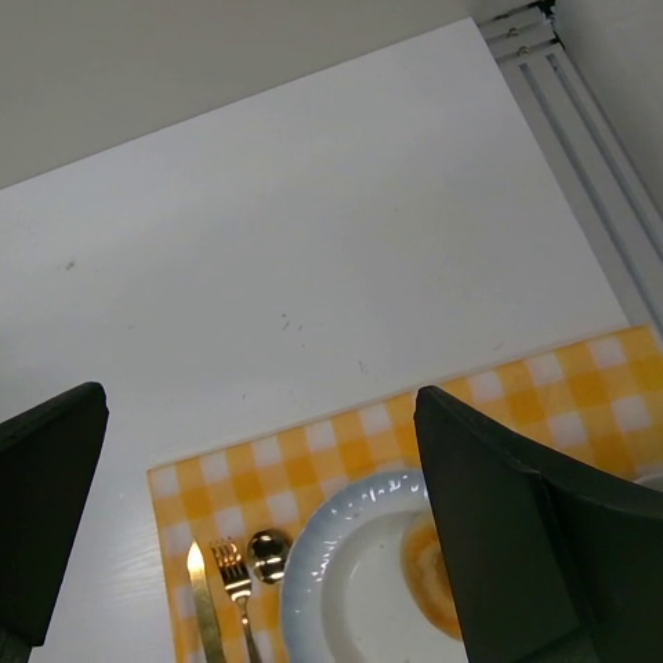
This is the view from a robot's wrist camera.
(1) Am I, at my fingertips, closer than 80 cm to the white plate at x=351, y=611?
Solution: yes
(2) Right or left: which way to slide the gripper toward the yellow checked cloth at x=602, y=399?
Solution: right
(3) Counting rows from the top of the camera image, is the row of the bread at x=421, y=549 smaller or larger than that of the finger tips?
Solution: larger
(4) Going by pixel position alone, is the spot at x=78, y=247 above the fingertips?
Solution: yes
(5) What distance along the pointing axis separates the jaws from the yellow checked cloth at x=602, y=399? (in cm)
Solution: 16 cm
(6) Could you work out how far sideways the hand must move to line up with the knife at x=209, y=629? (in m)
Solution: left by 0.05 m
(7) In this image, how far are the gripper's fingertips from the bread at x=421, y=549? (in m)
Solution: 0.31 m
